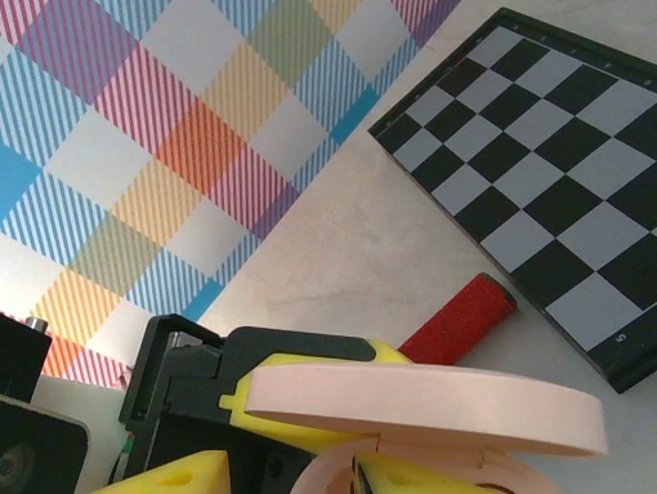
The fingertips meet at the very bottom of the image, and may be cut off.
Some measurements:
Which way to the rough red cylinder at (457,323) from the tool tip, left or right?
right

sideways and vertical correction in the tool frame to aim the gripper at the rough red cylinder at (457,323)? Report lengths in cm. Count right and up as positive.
(13.1, -12.4)

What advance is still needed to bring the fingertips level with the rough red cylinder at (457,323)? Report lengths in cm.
27.0

